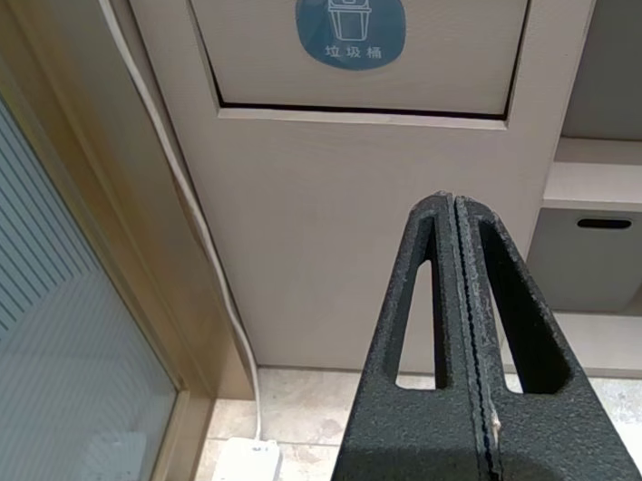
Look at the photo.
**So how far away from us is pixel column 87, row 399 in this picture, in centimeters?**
Looks like 71.1 centimeters.

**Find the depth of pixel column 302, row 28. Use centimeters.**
55.7 centimeters from the camera.

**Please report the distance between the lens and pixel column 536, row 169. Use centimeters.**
Roughly 62.7 centimeters.

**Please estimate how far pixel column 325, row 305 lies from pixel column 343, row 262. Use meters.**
About 0.109 meters apart.

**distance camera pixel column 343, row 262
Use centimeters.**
Approximately 81.3 centimeters.

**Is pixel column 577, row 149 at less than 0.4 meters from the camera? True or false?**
false

